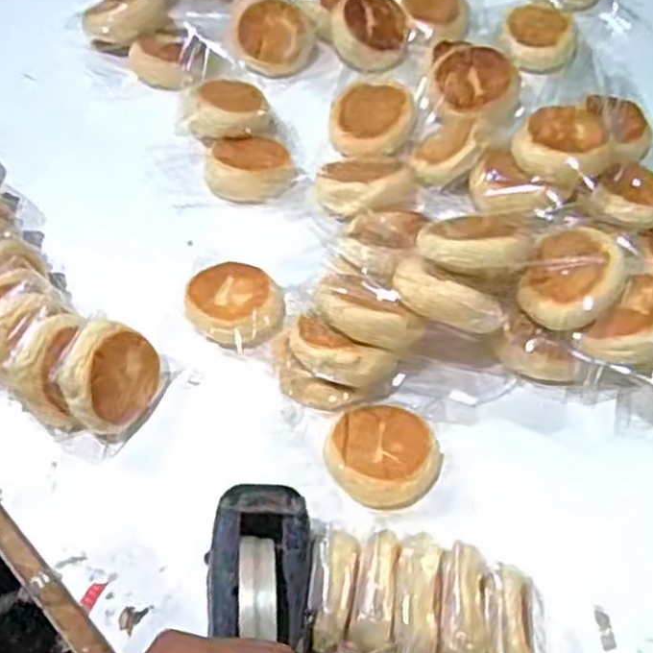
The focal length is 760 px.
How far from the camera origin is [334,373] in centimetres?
67.9

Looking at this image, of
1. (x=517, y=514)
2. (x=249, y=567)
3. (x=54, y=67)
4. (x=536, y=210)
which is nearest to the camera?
(x=249, y=567)

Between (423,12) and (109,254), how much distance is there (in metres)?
0.53

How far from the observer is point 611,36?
108.1cm

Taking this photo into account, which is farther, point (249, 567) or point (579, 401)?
point (579, 401)

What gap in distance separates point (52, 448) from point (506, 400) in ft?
1.41

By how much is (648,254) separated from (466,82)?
0.959 feet

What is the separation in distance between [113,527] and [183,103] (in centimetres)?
50.2

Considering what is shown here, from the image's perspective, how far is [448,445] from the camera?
70.5 centimetres

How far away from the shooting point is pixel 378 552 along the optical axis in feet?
1.83

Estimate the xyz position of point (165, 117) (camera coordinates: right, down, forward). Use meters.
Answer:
(-0.193, -0.247, 0.920)

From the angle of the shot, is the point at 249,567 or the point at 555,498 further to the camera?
the point at 555,498

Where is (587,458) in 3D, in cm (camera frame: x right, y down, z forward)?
(24.1, 12.4, 71.9)

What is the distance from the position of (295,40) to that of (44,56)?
0.32 meters

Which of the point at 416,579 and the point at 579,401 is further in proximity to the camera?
the point at 579,401

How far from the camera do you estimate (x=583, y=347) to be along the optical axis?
2.316 feet

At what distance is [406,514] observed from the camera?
0.66 meters

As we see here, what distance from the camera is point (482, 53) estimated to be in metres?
0.95

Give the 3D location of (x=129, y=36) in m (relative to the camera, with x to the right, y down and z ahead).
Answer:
(-0.245, -0.355, 0.956)

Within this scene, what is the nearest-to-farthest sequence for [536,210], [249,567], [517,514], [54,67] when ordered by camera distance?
[249,567], [517,514], [536,210], [54,67]

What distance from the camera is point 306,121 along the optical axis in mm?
955

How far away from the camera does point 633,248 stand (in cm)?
82.6

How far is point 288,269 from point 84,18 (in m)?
0.45
